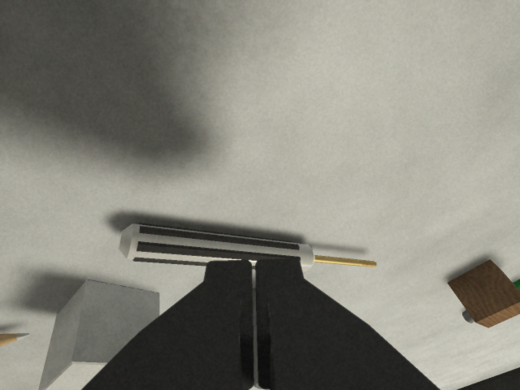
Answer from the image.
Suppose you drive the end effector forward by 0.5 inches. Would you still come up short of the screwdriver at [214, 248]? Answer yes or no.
Yes

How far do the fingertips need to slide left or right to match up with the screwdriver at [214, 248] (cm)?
left 1.4

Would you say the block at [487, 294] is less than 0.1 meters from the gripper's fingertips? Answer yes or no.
No

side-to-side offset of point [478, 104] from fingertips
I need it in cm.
right 7.6

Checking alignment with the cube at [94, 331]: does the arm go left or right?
left

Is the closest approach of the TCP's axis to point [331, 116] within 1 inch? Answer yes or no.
No

